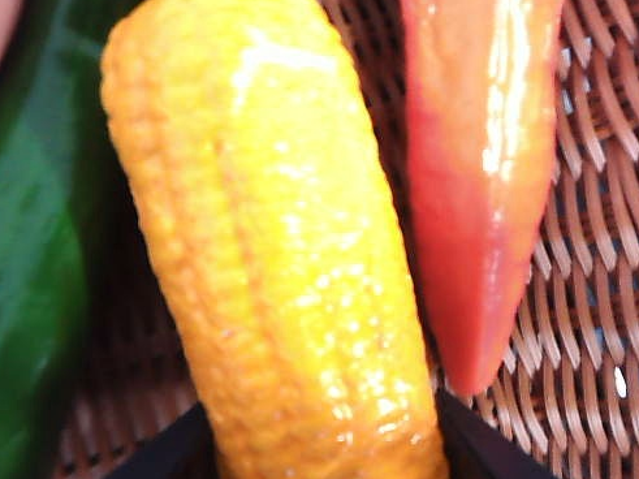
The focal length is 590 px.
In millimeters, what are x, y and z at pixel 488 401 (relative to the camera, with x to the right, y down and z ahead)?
(42, 41, 146)

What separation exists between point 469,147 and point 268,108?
0.045m

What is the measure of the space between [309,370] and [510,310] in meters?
0.056

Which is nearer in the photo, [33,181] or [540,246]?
[33,181]

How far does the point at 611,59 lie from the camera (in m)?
0.122

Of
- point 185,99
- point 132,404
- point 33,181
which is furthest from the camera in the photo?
point 132,404

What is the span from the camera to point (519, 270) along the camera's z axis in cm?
12.3

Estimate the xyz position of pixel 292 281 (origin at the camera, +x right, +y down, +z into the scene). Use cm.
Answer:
(-0.4, 0.6, 8.9)

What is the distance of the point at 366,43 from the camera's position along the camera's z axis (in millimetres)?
144

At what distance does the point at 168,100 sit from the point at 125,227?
0.056m

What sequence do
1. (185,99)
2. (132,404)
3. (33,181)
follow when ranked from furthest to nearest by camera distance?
1. (132,404)
2. (33,181)
3. (185,99)

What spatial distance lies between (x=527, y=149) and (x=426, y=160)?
1.9 cm

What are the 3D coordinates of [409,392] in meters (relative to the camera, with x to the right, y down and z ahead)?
(0.015, 0.025, 0.095)

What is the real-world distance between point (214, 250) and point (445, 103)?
0.054 meters

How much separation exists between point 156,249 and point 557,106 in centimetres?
9.3

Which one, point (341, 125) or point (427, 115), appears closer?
point (341, 125)

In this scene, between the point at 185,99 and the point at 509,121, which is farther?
the point at 509,121

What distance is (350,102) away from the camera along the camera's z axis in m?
0.096

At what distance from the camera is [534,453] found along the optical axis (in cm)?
14.3

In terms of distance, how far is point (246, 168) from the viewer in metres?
0.087

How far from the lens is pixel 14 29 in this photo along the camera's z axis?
11.7 cm

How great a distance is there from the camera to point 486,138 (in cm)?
11.4

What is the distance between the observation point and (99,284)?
4.64 inches
